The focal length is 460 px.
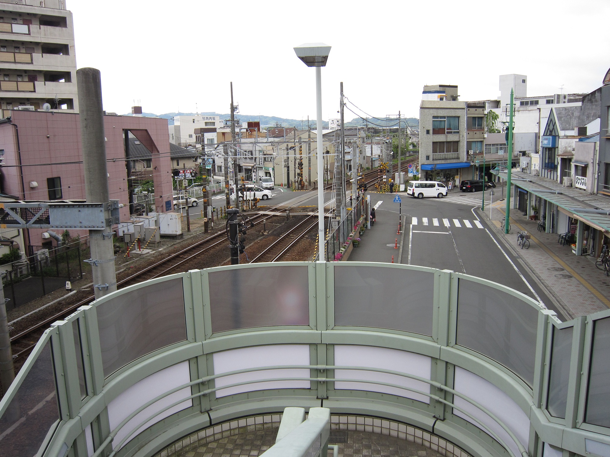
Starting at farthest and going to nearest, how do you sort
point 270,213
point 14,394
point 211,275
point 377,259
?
point 270,213, point 377,259, point 211,275, point 14,394

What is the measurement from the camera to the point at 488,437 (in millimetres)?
4859

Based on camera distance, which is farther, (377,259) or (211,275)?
(377,259)

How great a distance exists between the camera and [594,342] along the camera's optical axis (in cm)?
347

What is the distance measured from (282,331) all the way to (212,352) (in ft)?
2.89

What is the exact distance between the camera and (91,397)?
4320mm

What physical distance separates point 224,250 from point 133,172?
2264 cm

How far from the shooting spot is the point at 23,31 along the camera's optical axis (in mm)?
30516

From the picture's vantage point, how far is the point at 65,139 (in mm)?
22297

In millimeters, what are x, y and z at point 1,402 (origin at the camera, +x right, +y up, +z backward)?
(-2000, -1151, -3043)

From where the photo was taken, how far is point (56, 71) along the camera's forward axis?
31766mm

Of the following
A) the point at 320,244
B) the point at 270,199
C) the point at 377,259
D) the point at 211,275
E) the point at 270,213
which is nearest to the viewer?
the point at 211,275

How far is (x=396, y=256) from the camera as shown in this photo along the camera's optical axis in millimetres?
20344

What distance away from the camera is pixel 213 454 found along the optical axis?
5.21 metres

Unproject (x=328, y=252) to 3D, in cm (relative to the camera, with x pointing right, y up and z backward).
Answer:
(86, -87, -1658)

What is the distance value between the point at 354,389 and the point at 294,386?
0.75m

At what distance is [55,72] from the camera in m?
32.2

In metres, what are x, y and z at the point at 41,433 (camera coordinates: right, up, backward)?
(-2.07, -1.61, -3.63)

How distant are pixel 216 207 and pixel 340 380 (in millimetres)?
29069

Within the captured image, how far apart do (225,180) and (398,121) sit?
1658 cm

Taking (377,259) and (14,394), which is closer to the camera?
(14,394)

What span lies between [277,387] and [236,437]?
75 centimetres

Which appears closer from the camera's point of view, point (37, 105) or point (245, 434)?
point (245, 434)
